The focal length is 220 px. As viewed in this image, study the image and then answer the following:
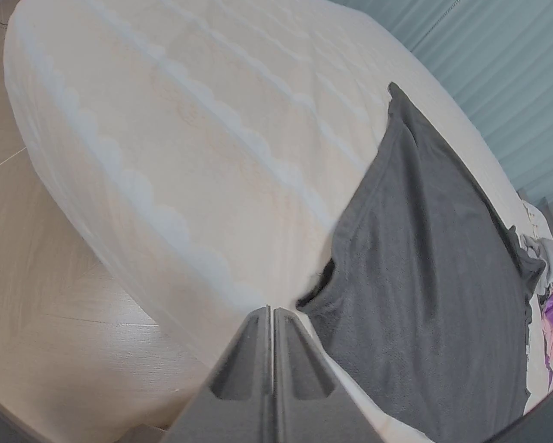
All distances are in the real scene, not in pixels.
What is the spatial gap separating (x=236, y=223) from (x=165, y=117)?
8.1 centimetres

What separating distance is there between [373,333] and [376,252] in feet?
0.178

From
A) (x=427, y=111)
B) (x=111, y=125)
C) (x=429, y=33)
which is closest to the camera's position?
(x=111, y=125)

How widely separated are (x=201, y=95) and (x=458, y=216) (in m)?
0.330

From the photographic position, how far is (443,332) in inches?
6.11

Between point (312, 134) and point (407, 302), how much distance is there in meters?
0.151

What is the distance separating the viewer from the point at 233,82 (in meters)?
0.155

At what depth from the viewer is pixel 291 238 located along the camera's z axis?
0.131 meters

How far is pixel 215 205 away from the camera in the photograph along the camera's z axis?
11.9 centimetres

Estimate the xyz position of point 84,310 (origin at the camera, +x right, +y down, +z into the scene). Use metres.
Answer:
(-0.393, 0.194, 0.358)

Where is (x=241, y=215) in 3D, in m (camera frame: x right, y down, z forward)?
(-0.019, -0.003, 0.123)

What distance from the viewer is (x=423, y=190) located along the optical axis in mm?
210

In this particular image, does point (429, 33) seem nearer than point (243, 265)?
No

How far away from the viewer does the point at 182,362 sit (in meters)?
0.426

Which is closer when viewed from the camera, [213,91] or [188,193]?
[188,193]

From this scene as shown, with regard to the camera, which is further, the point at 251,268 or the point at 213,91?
the point at 213,91

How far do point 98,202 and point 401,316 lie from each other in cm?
21.2

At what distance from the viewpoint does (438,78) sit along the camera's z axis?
1.071 m

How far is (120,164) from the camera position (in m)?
0.106

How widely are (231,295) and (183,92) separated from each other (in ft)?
0.440

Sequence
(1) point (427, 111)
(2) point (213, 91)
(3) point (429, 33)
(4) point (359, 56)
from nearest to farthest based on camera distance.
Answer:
(2) point (213, 91), (4) point (359, 56), (1) point (427, 111), (3) point (429, 33)

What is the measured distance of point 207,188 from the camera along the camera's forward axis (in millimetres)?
120

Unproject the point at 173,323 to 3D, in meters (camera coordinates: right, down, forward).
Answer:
(-0.063, 0.064, 0.125)
